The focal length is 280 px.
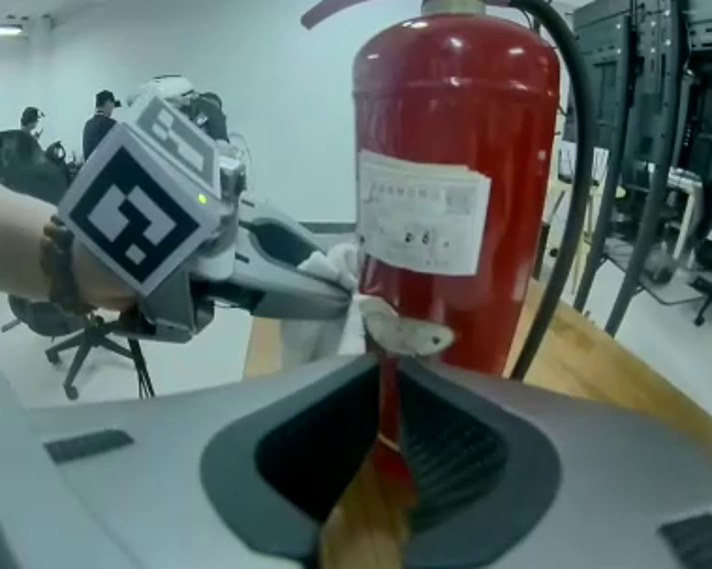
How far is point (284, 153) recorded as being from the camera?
7.759 ft

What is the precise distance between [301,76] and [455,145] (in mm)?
2573

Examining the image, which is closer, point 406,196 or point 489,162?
point 489,162

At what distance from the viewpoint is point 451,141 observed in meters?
0.107

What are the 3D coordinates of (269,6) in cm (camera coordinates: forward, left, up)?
(165.8, 84.0, 231.2)

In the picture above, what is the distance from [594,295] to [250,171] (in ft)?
9.926

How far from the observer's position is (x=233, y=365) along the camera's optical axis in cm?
141.6

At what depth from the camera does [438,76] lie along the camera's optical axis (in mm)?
95

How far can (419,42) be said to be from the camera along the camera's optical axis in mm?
93

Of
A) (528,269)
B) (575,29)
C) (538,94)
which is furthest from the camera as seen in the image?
(575,29)

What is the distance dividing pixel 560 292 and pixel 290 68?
8.664 ft

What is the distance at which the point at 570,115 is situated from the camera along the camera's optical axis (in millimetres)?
977

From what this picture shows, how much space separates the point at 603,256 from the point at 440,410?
121.8 centimetres

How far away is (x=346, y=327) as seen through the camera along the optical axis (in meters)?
0.236

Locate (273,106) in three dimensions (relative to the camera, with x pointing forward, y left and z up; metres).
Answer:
(2.142, 0.777, 1.531)

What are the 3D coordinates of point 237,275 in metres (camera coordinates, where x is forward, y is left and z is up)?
(0.163, 0.069, 0.004)

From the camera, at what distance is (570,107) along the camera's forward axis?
971 millimetres

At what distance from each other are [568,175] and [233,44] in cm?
302.7

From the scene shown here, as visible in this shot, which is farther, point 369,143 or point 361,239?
point 361,239

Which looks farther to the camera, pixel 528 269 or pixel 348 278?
pixel 348 278

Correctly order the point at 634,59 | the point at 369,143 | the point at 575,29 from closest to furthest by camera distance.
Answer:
the point at 369,143 < the point at 634,59 < the point at 575,29

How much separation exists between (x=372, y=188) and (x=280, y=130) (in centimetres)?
257.6

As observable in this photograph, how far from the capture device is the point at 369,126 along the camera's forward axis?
5.13 inches
